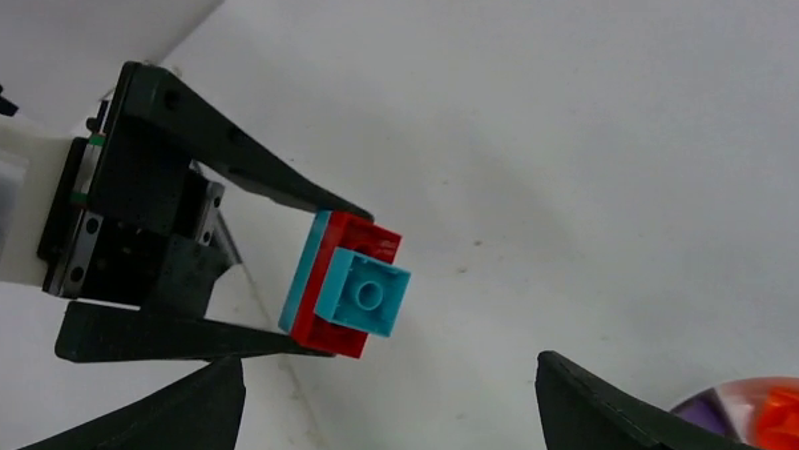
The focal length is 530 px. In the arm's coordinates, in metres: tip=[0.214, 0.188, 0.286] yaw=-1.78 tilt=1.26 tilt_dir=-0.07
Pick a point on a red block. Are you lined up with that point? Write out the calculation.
Red block: pixel (354, 233)
Where the gripper would land, going straight down: (552, 442)
Error right in the image ≈ -0.047 m
Error up in the image ≈ 0.080 m
Image right, in the arm's axes = (cos(yaw), sin(yaw)) = (cos(-1.78), sin(-1.78)) = (-0.208, -0.978)
Image up, in the arm's axes = (-sin(yaw), cos(yaw)) = (0.978, -0.208)
Move = error right * image right + error up * image up = -0.047 * (-0.208, -0.978) + 0.080 * (0.978, -0.208) = (0.088, 0.029) m
Target = tip + move = (0.214, 0.188) + (0.088, 0.029) = (0.302, 0.217) m
Length of the move = sqrt(0.088^2 + 0.029^2) = 0.093 m
Lined up (within 0.02 m)? 0.093 >= 0.02, so no
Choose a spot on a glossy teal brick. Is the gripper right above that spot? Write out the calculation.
Glossy teal brick: pixel (362, 290)
Where the gripper would land, going straight down: (552, 442)
Error right in the image ≈ -0.043 m
Error up in the image ≈ 0.051 m
Image right, in the arm's axes = (cos(yaw), sin(yaw)) = (cos(-1.78), sin(-1.78)) = (-0.208, -0.978)
Image up, in the arm's axes = (-sin(yaw), cos(yaw)) = (0.978, -0.208)
Move = error right * image right + error up * image up = -0.043 * (-0.208, -0.978) + 0.051 * (0.978, -0.208) = (0.059, 0.031) m
Target = tip + move = (0.214, 0.188) + (0.059, 0.031) = (0.273, 0.219) m
Length of the move = sqrt(0.059^2 + 0.031^2) = 0.067 m
Lined up (within 0.02 m)? 0.067 >= 0.02, so no
